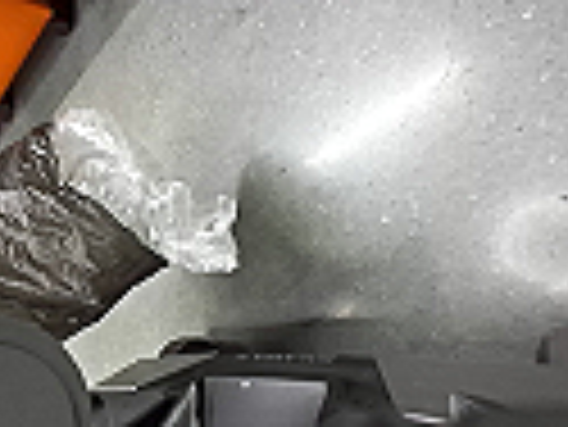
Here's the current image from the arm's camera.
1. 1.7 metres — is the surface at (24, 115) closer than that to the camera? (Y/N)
Y
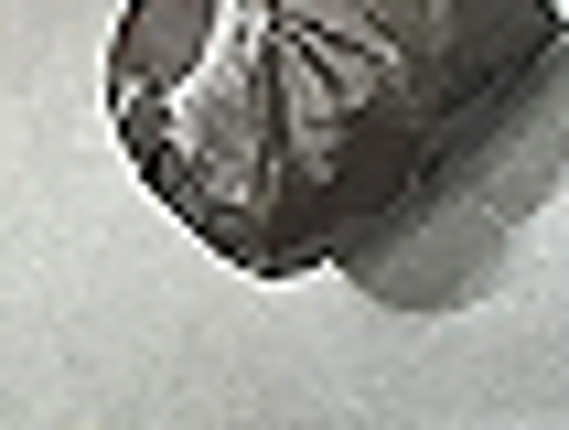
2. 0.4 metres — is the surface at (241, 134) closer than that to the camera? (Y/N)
N
